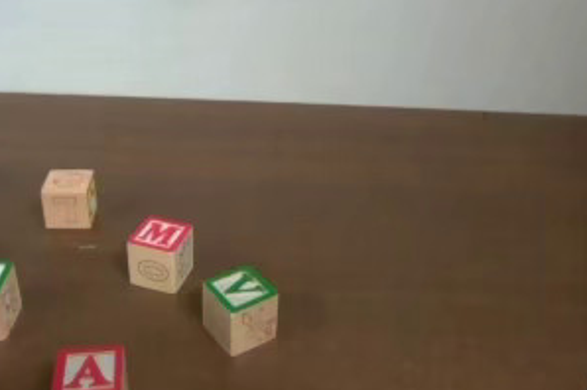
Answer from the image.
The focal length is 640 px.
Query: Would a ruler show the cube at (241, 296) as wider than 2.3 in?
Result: No
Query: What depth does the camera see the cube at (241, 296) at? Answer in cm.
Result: ~32.8 cm
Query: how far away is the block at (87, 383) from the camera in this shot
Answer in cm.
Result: ~27.8 cm
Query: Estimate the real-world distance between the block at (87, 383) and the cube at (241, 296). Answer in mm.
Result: ~89 mm
